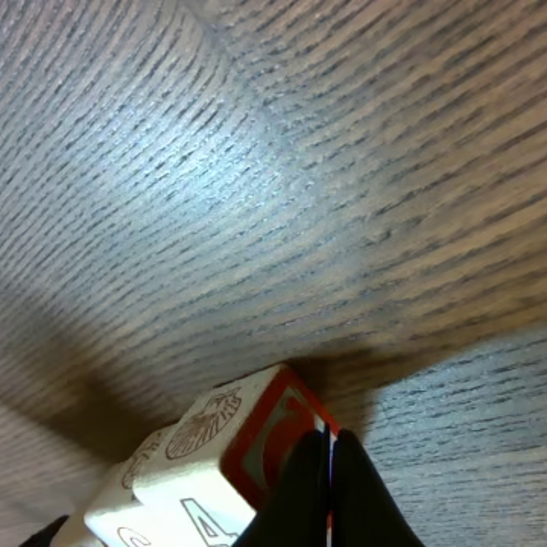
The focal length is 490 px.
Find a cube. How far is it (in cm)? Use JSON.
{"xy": [210, 473], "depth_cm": 8.6}
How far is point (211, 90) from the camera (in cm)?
8.1
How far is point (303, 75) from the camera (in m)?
0.074
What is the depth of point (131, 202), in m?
0.101
